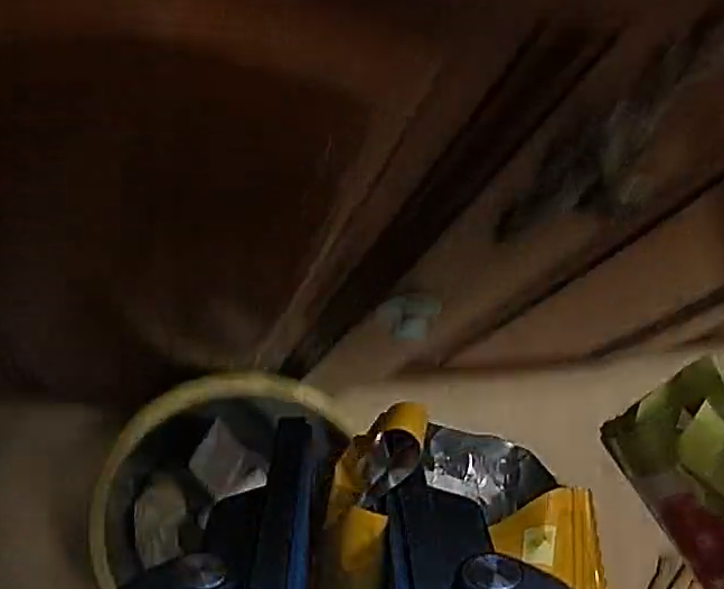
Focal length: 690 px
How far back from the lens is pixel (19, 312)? Somewhere near 36.1 centimetres.
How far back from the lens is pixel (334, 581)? Somewhere near 9.8 centimetres.
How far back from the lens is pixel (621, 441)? Somewhere near 13.8 centimetres.
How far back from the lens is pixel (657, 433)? Somewhere near 12.9 centimetres.
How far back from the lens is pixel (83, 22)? Somewhere near 14.5 centimetres.
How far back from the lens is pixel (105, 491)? Somewhere near 46.9 centimetres.
